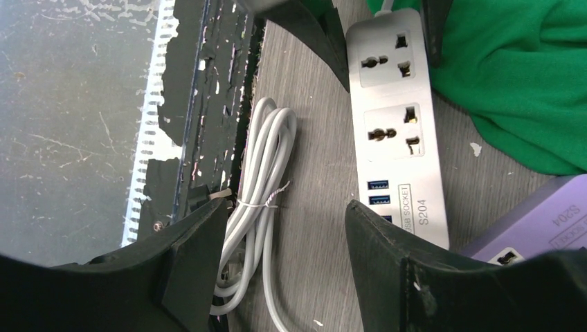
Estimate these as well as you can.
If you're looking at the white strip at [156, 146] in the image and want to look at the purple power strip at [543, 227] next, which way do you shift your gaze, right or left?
right

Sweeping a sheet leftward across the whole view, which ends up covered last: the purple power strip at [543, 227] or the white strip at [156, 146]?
the white strip

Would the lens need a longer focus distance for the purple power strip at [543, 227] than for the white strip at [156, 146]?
no

